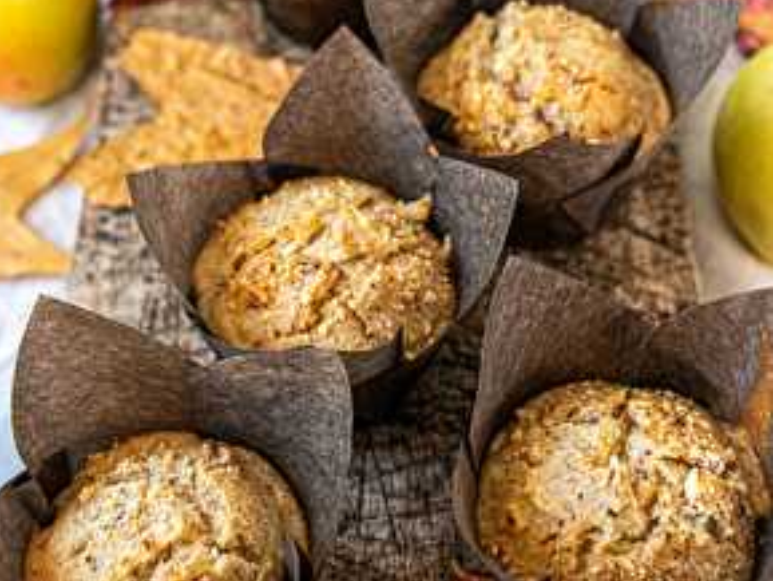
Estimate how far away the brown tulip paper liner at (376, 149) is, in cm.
50.9
